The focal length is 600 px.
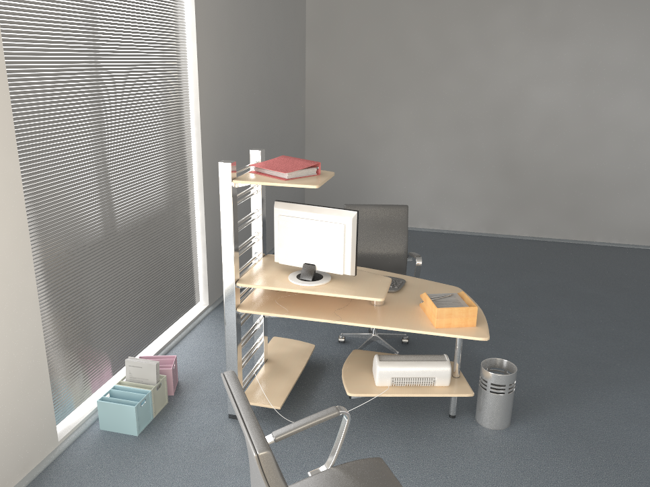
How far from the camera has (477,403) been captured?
362 cm

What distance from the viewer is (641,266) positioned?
254 inches

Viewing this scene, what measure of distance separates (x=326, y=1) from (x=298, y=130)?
5.14 ft

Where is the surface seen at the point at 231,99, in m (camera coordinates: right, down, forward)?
(-0.82, -1.27, 5.25)

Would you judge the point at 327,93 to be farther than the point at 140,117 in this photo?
Yes

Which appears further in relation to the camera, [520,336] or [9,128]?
[520,336]

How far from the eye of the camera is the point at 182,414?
3.65m

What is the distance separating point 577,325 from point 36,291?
4.10 metres

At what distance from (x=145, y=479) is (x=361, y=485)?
54.4 inches

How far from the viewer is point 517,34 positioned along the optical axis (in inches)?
267

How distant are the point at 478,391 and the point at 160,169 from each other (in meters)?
2.63

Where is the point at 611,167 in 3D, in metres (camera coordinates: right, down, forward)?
(3.33, -0.88, 6.95)

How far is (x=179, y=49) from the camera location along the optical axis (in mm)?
4408

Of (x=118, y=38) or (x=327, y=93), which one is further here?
(x=327, y=93)

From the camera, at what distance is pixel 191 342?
458 cm

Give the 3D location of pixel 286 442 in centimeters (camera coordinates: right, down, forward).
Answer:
(-22, 114, 340)

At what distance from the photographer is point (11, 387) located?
9.51ft

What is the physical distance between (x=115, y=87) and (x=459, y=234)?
4977 millimetres

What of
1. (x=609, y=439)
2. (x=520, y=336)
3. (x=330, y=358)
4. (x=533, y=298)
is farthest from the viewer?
(x=533, y=298)

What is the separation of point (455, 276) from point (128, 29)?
385cm

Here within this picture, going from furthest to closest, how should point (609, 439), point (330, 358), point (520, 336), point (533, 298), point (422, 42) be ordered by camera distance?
point (422, 42) → point (533, 298) → point (520, 336) → point (330, 358) → point (609, 439)

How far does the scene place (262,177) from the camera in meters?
3.25

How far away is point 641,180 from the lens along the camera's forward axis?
6914 millimetres
